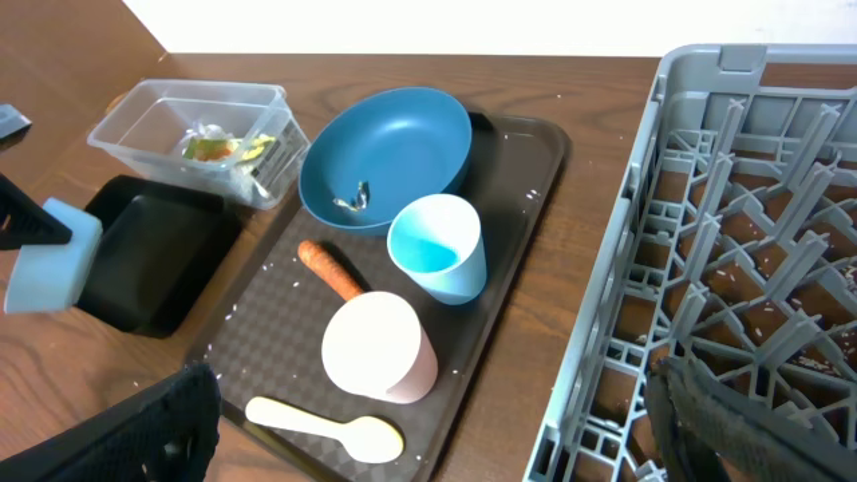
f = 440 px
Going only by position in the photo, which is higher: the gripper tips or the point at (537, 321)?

The point at (537, 321) is higher in the photo.

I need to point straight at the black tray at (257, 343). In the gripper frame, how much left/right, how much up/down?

It's 17.5cm left and 21.4cm down in the gripper's frame.

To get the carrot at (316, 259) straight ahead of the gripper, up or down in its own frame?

In gripper coordinates, pointing straight at the carrot at (316, 259) requires the gripper to move down.

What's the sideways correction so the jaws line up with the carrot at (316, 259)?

11.4cm left, more or less.

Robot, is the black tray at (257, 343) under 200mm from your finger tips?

No

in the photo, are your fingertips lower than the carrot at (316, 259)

Yes.

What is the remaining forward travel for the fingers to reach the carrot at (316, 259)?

Roughly 33.1cm ahead of the tips.

